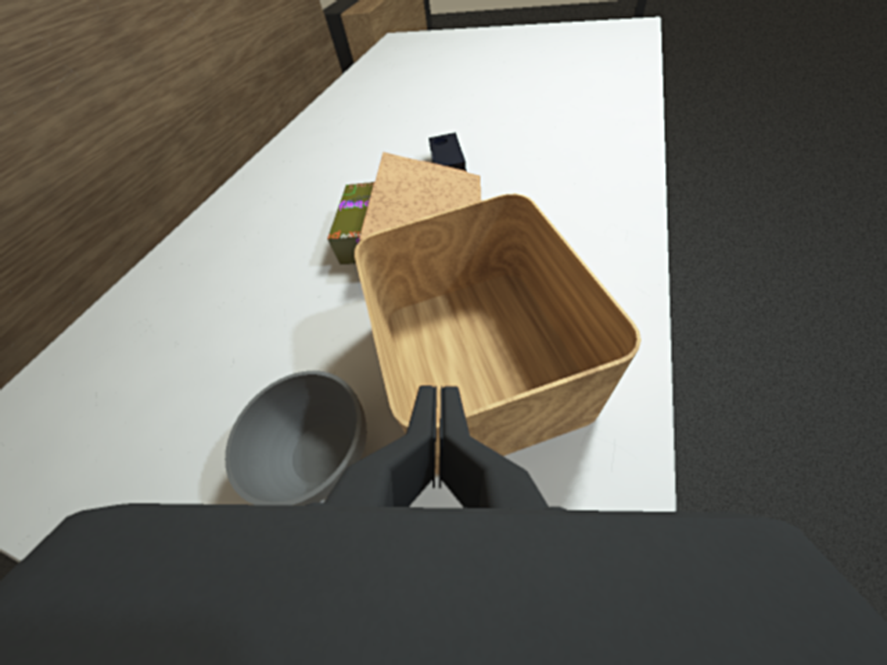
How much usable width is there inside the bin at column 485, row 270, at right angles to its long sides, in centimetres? 13.9 cm.
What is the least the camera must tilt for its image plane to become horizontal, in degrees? 36°.
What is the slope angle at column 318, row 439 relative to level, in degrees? 0°.
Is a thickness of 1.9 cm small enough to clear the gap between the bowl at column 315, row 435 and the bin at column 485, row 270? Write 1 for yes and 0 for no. 1
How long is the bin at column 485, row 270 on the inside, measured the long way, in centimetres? 16.2 cm.
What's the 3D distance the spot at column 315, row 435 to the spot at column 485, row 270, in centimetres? 21.0 cm.
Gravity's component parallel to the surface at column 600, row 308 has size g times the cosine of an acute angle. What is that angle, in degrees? 0°.
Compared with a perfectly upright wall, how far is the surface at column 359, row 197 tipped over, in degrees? 90°.
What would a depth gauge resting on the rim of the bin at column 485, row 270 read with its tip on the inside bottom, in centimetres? 9.1 cm.
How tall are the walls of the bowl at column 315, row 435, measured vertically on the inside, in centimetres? 4.5 cm.
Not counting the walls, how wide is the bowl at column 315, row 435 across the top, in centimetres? 8.6 cm.
